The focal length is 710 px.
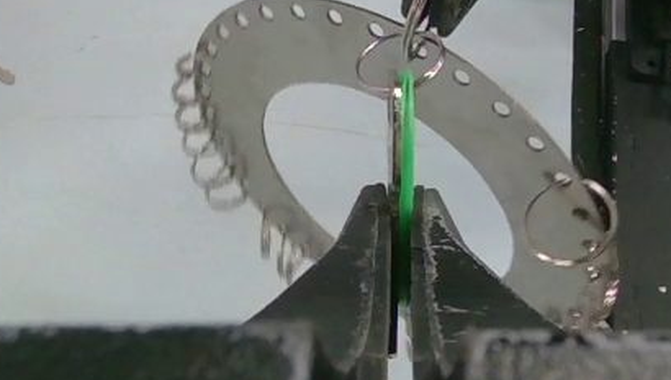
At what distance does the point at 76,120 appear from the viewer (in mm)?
494

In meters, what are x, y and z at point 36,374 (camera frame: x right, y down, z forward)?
(-0.014, 0.009, 0.036)

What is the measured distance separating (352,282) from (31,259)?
0.405 m

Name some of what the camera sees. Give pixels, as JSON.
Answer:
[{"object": "keyring", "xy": [279, 45]}]

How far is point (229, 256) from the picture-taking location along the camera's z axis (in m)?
0.447

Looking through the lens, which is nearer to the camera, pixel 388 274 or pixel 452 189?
pixel 388 274

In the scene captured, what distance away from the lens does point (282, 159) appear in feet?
1.546

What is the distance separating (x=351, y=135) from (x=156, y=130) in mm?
131

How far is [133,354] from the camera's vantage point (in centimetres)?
3.6

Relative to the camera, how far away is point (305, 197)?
45.9 centimetres

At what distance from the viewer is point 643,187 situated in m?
0.443

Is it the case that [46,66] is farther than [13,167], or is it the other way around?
[46,66]

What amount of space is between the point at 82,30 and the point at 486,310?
1.652 feet

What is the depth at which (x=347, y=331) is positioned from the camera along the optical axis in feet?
0.255

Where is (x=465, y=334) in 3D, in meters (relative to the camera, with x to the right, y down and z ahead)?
(0.014, 0.015, 0.076)

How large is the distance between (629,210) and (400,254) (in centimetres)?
37.1

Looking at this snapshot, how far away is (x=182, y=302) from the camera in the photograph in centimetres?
43.7

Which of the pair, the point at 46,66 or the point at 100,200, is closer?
the point at 100,200
